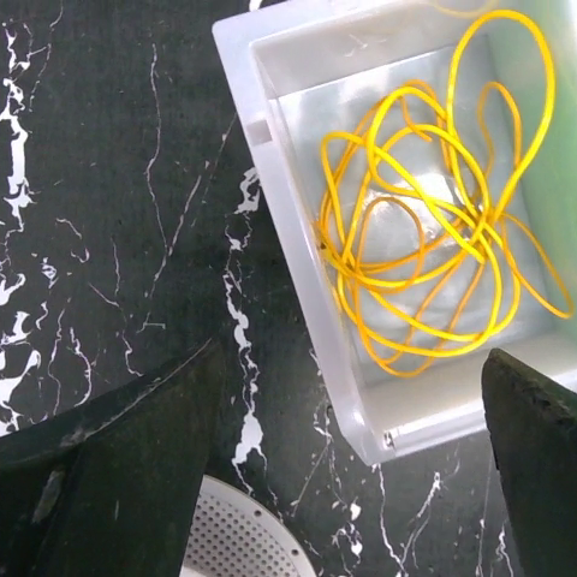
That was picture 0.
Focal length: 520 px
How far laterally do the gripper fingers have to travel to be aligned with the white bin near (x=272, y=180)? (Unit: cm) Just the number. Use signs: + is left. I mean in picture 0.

+2.5

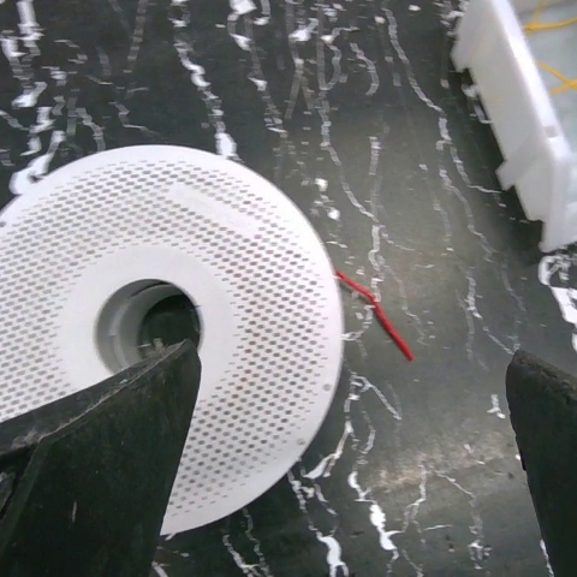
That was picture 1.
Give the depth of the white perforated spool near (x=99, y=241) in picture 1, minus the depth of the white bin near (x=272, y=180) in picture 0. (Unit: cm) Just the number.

10.1

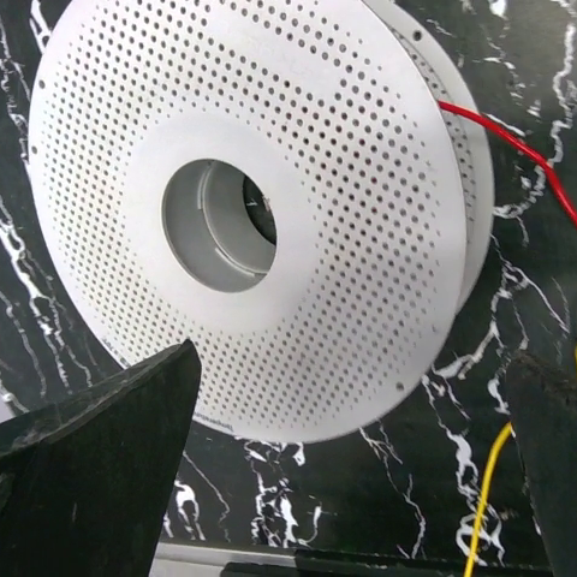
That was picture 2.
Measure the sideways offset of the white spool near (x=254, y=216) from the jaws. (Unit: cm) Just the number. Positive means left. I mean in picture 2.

+5.3

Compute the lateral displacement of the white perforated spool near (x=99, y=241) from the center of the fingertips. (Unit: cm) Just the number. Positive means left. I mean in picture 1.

+13.1

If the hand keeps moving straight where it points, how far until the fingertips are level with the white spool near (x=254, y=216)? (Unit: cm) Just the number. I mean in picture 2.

12.7

